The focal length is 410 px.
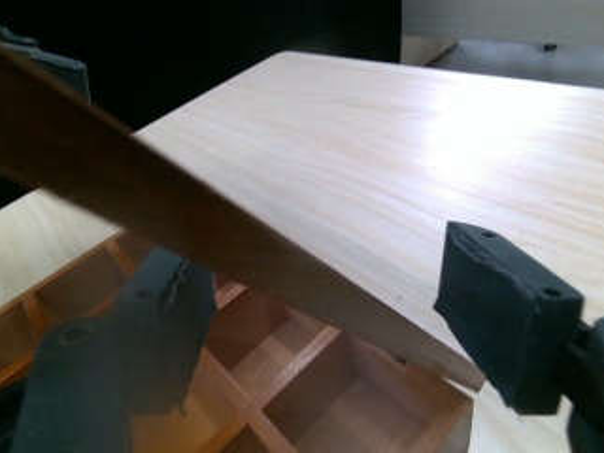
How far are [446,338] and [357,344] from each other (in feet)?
0.230

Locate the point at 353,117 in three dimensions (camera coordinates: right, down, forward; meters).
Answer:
(0.059, -0.124, 0.469)

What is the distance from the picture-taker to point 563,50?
180.1 cm

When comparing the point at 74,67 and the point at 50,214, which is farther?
the point at 50,214

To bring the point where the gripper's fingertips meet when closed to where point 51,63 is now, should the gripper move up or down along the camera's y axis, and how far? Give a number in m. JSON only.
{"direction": "up", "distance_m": 0.103}

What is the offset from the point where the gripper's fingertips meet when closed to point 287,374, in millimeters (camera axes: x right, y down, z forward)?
(-13, 62, 77)

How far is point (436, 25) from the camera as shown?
201.7 centimetres

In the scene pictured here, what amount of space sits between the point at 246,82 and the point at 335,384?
532 millimetres

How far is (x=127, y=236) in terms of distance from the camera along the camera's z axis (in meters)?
0.308

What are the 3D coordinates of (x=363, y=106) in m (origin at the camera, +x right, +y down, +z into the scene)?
(0.072, -0.141, 0.485)

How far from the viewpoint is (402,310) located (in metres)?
0.264

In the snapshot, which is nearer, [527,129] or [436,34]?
[527,129]

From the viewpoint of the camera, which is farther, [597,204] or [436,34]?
[436,34]

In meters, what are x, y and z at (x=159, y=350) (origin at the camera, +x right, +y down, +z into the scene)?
(-0.025, 0.022, 0.072)

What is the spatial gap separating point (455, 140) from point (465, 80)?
5.12 inches

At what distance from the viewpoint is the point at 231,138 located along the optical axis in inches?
19.81

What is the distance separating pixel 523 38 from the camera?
1.843 m

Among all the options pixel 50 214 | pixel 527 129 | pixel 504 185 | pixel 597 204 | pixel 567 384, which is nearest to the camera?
pixel 567 384

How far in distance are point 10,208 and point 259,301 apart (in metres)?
0.436

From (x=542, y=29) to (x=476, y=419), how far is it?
2053mm

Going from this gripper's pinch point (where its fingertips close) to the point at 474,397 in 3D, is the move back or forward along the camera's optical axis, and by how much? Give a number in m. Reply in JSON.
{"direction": "forward", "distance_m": 0.103}

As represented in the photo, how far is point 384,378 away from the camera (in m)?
0.206

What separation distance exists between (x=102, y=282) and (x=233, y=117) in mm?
313

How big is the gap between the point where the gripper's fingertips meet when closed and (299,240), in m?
0.224

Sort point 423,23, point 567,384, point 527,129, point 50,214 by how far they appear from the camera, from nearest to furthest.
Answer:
1. point 567,384
2. point 527,129
3. point 50,214
4. point 423,23

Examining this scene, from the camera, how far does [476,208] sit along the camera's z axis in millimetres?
317

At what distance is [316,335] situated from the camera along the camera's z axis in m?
0.264
